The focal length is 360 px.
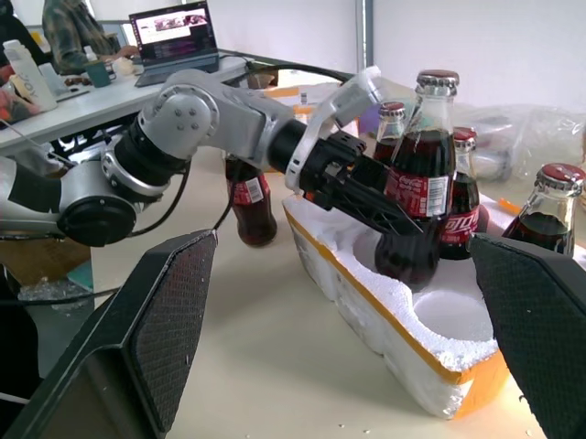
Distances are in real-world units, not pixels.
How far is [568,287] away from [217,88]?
286 mm

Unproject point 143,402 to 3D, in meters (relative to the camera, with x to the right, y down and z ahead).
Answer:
(-0.025, 0.032, 0.062)

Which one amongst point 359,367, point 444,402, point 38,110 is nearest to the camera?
point 444,402

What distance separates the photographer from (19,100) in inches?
49.30

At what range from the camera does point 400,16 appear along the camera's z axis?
2.873 ft

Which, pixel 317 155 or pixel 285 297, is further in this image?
pixel 285 297

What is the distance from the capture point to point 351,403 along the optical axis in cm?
31.3

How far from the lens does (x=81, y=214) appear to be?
1.060 feet

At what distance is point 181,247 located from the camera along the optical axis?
81mm

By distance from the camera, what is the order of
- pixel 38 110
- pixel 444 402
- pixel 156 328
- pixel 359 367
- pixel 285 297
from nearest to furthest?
1. pixel 156 328
2. pixel 444 402
3. pixel 359 367
4. pixel 285 297
5. pixel 38 110

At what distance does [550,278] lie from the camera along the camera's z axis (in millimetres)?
69

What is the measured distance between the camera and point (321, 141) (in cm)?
29.2

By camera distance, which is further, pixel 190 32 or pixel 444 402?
pixel 190 32

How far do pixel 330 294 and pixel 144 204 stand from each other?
216mm

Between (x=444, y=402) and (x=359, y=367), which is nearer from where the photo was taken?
(x=444, y=402)

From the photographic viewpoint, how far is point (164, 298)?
6.7 cm

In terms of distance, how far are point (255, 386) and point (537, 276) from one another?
31.9 cm

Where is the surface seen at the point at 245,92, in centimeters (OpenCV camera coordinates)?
(-3.7, -10.9, 31.1)

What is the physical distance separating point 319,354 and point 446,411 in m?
0.123

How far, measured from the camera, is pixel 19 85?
130.7cm

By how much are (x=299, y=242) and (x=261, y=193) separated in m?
0.096

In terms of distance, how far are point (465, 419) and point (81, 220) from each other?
0.369 metres

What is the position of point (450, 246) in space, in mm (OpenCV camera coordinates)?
(148, 26, 327)
